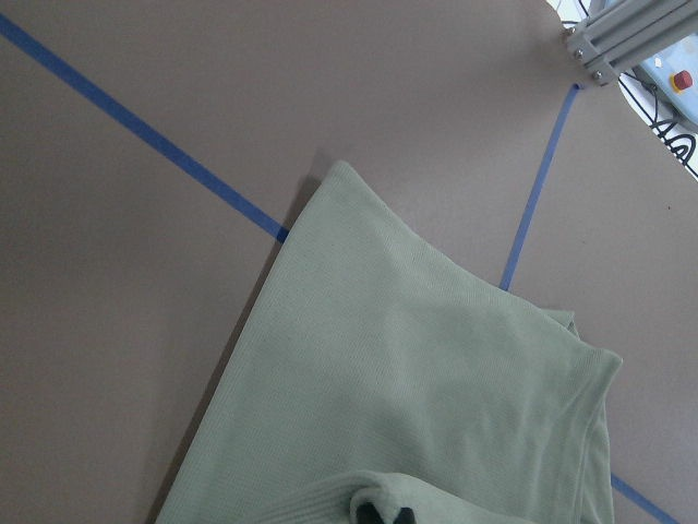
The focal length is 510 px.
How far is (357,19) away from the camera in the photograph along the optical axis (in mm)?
409

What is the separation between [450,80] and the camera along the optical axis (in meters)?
0.45

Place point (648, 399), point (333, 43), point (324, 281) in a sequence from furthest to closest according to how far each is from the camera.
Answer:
point (648, 399), point (333, 43), point (324, 281)

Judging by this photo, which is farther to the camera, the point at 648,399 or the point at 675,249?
the point at 675,249

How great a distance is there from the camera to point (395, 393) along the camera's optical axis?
1.139 feet

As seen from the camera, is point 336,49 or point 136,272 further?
point 336,49

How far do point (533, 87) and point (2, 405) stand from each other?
1.646ft

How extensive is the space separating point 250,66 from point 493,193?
0.746 ft

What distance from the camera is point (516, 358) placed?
0.41 metres

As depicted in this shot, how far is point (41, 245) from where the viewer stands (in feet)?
0.87

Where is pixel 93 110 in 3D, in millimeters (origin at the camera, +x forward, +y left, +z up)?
(292, 148, 89)

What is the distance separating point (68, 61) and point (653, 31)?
19.91 inches

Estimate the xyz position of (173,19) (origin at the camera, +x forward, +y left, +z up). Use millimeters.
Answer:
(330, 114, 160)

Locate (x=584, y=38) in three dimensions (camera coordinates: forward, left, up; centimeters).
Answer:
(52.1, -24.1, 23.3)

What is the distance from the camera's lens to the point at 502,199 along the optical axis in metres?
0.45

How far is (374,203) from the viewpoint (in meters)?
0.37

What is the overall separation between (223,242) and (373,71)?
194mm

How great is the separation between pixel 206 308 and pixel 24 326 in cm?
9.1

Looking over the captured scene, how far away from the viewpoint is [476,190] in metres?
0.43

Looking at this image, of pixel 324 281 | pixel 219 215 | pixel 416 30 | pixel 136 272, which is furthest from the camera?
pixel 416 30

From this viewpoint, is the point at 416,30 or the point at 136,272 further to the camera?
the point at 416,30

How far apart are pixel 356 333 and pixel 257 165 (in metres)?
0.13

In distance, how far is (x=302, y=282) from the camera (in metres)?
0.33
